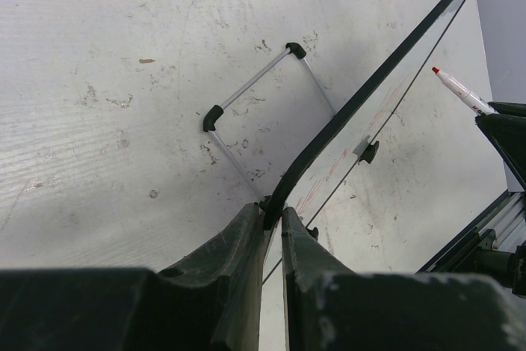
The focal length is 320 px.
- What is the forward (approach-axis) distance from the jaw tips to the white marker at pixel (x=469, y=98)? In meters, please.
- Approx. 0.124 m.
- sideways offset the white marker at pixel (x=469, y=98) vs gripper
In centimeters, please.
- Right: 14.9 cm.
